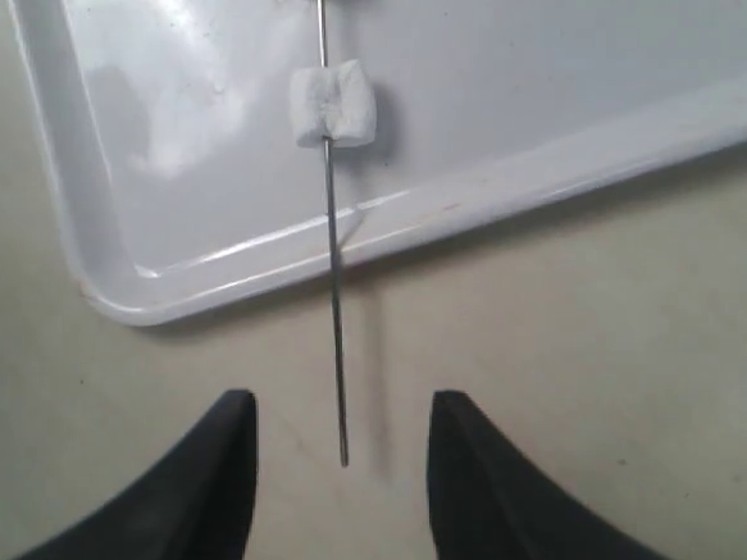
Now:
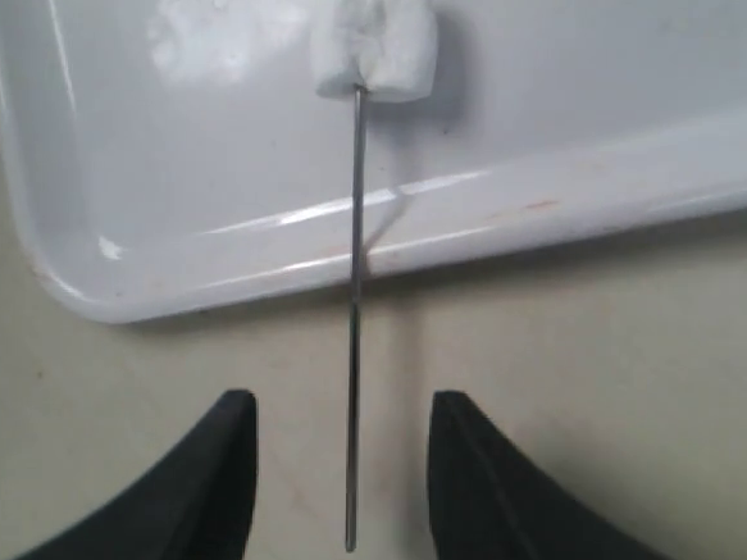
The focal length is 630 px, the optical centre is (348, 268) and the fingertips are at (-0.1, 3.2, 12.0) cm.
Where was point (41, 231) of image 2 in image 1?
[88, 262]
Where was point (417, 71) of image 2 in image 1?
[364, 124]
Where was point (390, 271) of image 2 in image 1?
[358, 261]
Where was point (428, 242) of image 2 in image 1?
[382, 239]
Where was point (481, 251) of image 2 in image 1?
[418, 240]
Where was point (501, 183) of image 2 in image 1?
[427, 194]
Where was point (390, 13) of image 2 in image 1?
[343, 88]
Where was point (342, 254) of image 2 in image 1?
[322, 253]
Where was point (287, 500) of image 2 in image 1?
[292, 448]
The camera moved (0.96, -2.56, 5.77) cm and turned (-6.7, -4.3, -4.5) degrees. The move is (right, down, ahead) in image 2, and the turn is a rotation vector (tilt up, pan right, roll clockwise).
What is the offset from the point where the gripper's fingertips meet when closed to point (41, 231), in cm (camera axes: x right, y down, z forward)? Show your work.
Match in image 1: (88, 262)
Lens distortion: small
Corrected for the turn = (88, 262) rotated by (6.7, 4.3, 4.5) degrees = (144, 171)
Shift in x = 144 - 41 = 103 px
Pixels from centre = 144 - 348 = -204 px
Depth = (focal length × move right - pixels from centre × move ahead) / shift = (630 × 0.96 - (-204) × 5.77) / 103 = (604.8 - (-1177.08)) / 103 = 1781.88 / 103 = 17.3 cm
Right of the camera = (x - centre x) × depth / focal length = (41 - 348) × 17.3 / 630 = -8.4 cm
Down from the camera = (y - centre y) × depth / focal length = (231 - 268) × 17.3 / 630 = -1.0 cm
From the fingertips = (right, down, depth) - fingertips = (-8.4, -1.0, 17.3) - (-0.1, 3.2, 12.0) = (-8.3, -4.2, 5.3) cm
Would closing now pinch that exact spot? no
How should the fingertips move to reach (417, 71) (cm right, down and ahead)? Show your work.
Match in image 1: (364, 124)
Lens distortion: small
Corrected for the turn = (364, 124) rotated by (6.7, 4.3, 4.5) degrees = (428, 47)
Shift in y = 47 - 71 = -24 px
Pixels from centre = 47 - 268 = -221 px
Depth = (focal length × move down - pixels from centre × move ahead) / shift = (630 × (-2.56) - (-221) × 5.77) / (-24) = (-1612.8 - (-1275.17)) / (-24) = -337.63 / (-24) = 14.1 cm
Right of the camera = (x - centre x) × depth / focal length = (417 - 348) × 14.1 / 630 = 1.5 cm
Down from the camera = (y - centre y) × depth / focal length = (71 - 268) × 14.1 / 630 = -4.4 cm
From the fingertips = (right, down, depth) - fingertips = (1.5, -4.4, 14.1) - (-0.1, 3.2, 12.0) = (1.6, -7.6, 2.1) cm
Would closing now pinch that exact spot? no
